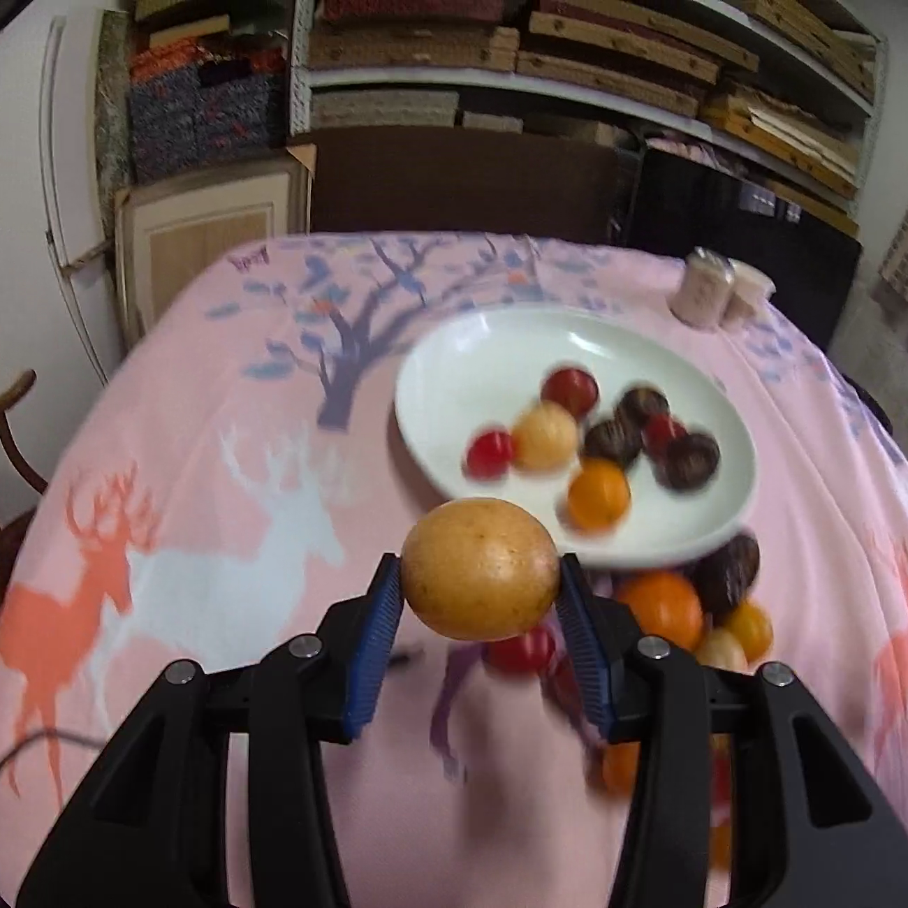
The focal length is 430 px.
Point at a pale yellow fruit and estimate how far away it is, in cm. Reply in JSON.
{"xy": [478, 559], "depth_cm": 10.5}
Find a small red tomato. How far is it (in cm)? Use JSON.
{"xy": [571, 385], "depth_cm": 27.8}
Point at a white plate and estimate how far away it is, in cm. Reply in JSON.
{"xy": [482, 367], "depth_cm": 32.8}
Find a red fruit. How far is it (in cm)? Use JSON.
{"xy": [528, 654], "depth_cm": 17.4}
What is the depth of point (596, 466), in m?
0.228
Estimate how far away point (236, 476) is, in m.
0.236
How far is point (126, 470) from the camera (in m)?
0.219
